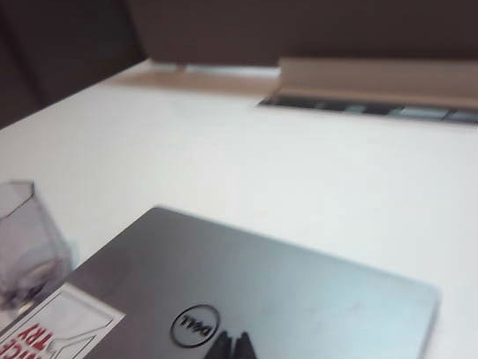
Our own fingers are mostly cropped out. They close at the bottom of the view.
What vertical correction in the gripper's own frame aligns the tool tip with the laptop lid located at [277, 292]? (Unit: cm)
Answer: Down by 16.7 cm
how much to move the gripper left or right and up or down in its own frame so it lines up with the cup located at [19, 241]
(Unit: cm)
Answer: Left by 22.8 cm, then down by 15.0 cm
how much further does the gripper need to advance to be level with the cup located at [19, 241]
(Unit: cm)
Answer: About 22.5 cm
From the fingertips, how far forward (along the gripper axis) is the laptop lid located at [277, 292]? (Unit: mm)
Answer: About 182 mm
